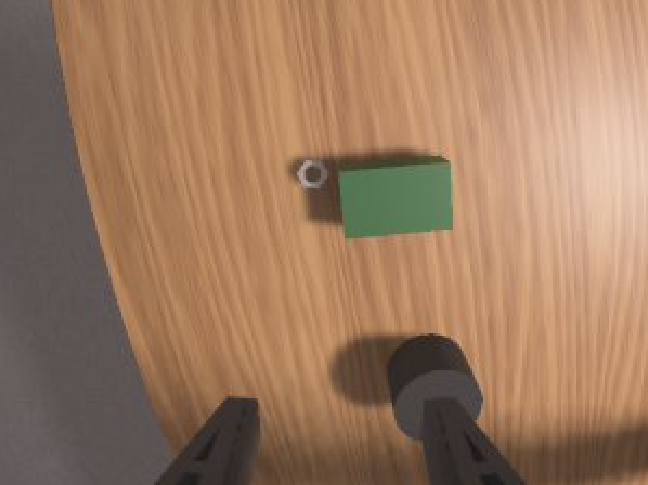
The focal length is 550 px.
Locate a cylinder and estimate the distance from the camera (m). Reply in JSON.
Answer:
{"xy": [430, 375], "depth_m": 0.313}

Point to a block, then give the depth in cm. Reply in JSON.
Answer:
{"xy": [395, 195], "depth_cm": 30.2}

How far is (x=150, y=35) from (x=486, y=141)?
21.6 cm

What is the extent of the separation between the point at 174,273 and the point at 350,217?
4.89 inches

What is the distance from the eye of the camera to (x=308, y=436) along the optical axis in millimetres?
384

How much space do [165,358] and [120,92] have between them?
182mm

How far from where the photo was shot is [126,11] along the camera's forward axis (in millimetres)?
297

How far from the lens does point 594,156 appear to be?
0.322 m

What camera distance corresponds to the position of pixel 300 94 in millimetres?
312

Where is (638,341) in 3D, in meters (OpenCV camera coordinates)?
(0.236, 0.080, 0.363)

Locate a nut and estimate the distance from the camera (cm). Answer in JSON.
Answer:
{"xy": [313, 182], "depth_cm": 32.0}

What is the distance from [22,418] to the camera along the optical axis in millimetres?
1245

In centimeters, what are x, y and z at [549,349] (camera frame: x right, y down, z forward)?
(15.9, 7.9, 36.3)

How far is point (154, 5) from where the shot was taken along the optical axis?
0.296 metres

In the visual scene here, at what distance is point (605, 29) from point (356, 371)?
11.05 inches

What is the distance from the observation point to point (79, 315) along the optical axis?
114.6cm

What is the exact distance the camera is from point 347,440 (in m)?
0.385
